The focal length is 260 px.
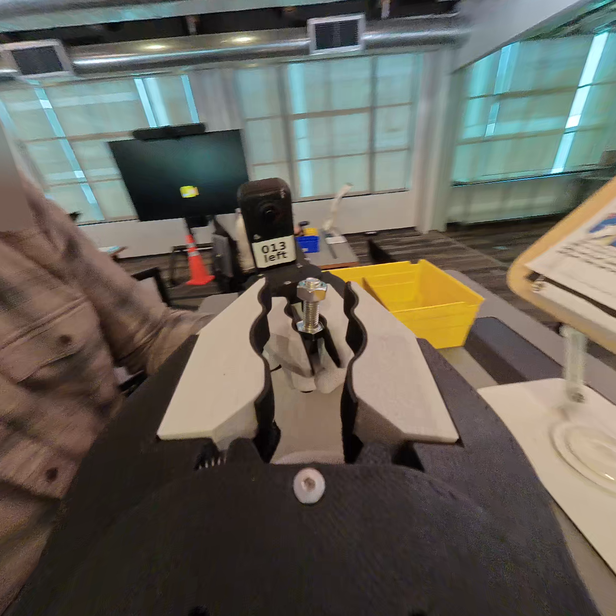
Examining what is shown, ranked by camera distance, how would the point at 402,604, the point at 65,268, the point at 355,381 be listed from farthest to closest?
1. the point at 65,268
2. the point at 355,381
3. the point at 402,604

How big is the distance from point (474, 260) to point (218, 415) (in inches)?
170.47

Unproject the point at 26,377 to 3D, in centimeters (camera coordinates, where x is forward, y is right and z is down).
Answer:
(25.8, -28.1, 7.0)

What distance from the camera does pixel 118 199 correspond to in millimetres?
4816

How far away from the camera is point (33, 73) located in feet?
10.642

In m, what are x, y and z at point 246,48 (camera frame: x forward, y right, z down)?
(3.377, -0.807, -3.389)

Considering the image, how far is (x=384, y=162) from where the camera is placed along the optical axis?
4872 mm

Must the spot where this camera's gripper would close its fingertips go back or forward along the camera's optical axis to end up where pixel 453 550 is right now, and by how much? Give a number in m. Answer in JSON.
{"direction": "back", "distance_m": 0.110}

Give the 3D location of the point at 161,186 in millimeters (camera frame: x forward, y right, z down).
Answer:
(3441, -1946, -1613)

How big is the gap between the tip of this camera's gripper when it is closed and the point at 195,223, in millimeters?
4050

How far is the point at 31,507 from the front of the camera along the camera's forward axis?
240 mm

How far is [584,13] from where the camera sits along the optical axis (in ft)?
10.157

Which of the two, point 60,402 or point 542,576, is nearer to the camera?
point 542,576

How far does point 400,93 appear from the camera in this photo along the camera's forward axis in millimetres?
4362

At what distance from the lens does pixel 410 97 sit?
4.393 m

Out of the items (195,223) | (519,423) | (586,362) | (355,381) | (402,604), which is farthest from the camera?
(195,223)

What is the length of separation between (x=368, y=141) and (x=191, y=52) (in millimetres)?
2935

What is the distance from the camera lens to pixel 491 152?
4.884 m

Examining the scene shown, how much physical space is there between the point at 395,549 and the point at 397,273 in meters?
0.609

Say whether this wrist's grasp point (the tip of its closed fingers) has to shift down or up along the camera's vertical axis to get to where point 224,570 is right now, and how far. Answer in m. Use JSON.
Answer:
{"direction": "down", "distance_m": 0.055}

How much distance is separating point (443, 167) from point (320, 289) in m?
5.621

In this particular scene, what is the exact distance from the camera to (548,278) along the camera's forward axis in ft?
0.984

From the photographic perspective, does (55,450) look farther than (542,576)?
Yes

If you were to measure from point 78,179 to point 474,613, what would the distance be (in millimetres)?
6546

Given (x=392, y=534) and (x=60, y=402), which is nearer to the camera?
(x=392, y=534)

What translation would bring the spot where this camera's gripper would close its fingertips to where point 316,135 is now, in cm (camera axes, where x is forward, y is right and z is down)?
(443.9, 15.6, -305.4)

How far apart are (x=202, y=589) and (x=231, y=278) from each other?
7.556ft
